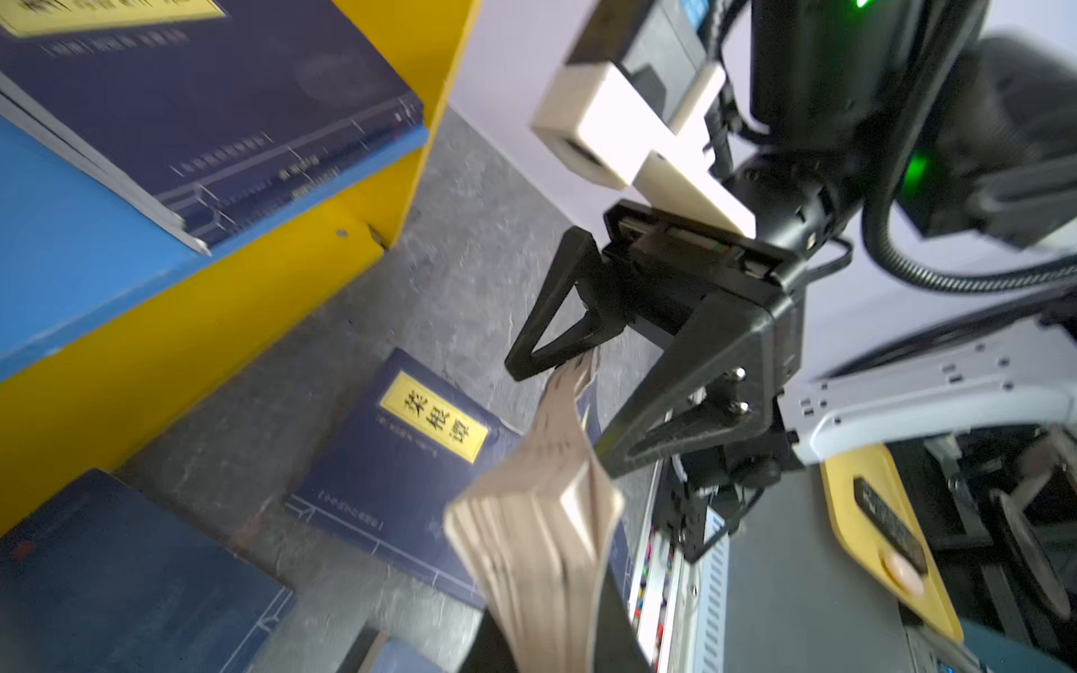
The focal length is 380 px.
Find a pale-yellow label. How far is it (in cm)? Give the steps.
Pixel: (413, 402)
Edges: (389, 387), (481, 446)
Size in the image = √((481 − 389)² + (446 − 387)²) = 109 px
Physical size ≈ 9.4 cm
Depth = focal length × physical size ÷ size in the image = 380 × 9.4 ÷ 109 = 32.8 cm
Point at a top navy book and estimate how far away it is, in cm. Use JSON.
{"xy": [211, 94], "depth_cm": 19.3}
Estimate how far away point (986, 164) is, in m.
0.14
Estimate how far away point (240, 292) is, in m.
0.31
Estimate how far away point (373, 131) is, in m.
0.25
